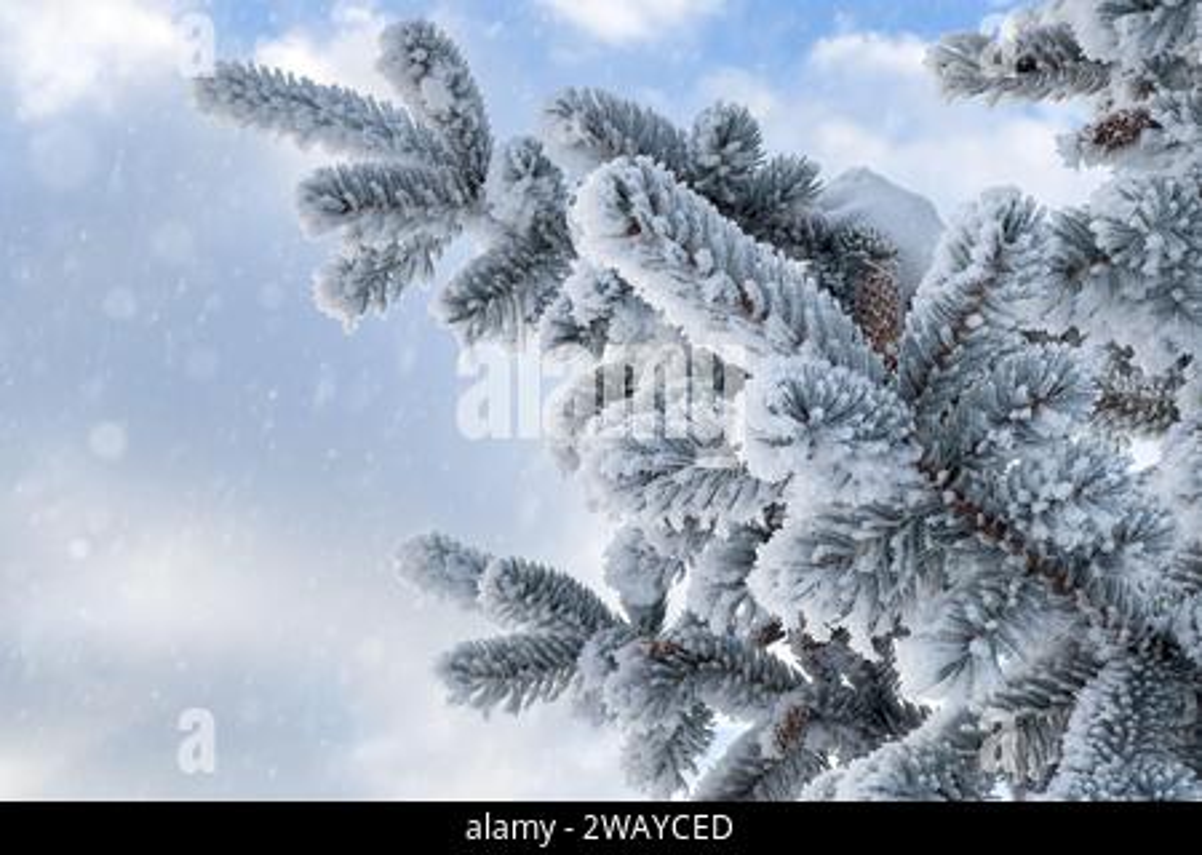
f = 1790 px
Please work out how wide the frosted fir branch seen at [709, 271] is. 5.4 centimetres
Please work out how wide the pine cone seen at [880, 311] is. 3.1 centimetres
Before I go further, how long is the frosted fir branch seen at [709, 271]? 17.0 centimetres
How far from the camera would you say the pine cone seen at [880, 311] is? 122.2 centimetres
